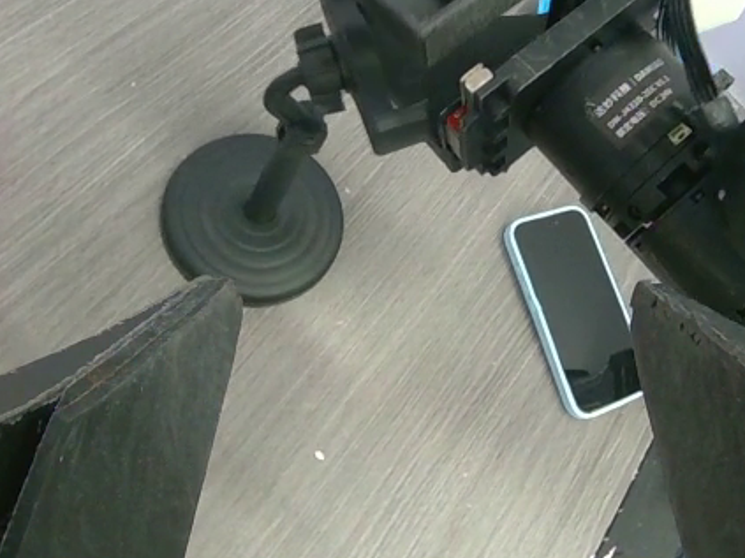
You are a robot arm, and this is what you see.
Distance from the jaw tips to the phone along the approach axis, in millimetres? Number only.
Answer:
192
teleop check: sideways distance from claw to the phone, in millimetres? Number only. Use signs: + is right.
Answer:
+98
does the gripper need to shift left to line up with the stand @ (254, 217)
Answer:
Yes
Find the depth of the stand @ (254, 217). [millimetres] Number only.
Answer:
425
